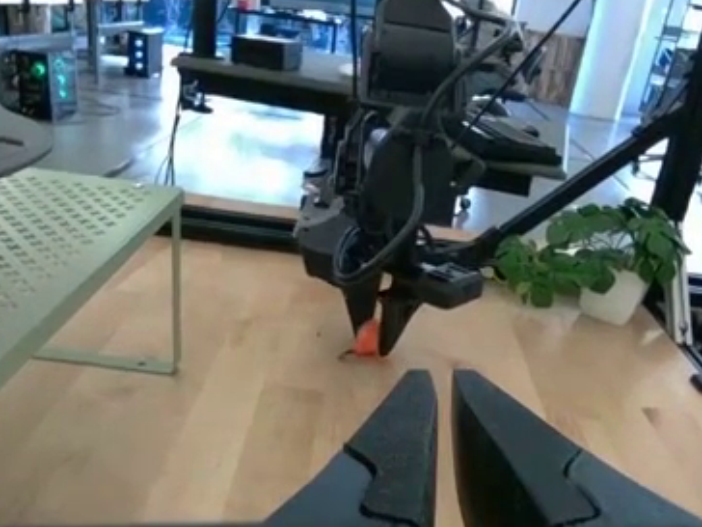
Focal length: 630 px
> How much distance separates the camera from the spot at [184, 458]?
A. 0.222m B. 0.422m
B
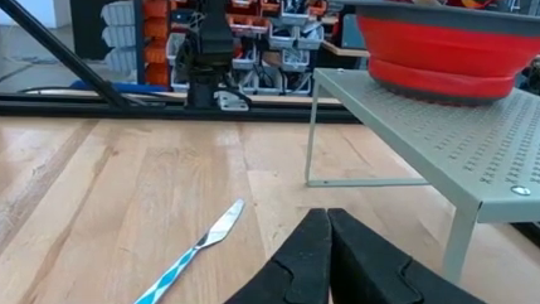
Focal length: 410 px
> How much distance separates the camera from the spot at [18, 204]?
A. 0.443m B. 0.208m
A
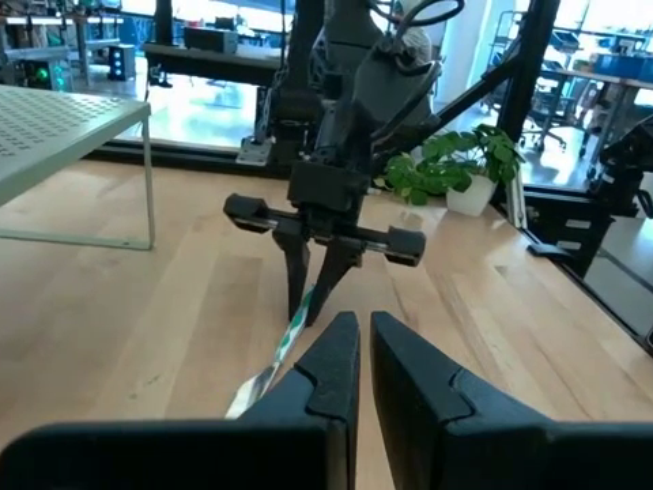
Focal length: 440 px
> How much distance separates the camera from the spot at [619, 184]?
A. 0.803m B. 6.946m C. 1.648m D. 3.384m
A
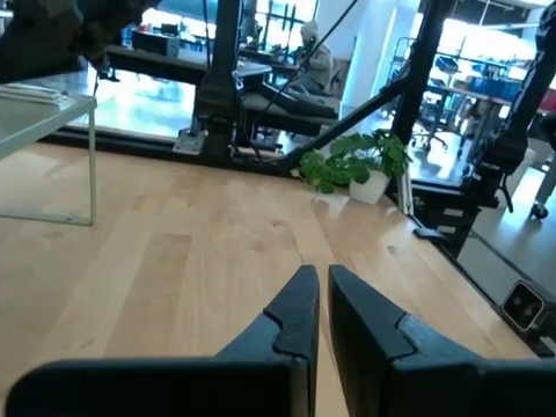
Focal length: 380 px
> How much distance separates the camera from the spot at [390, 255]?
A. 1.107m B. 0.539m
B
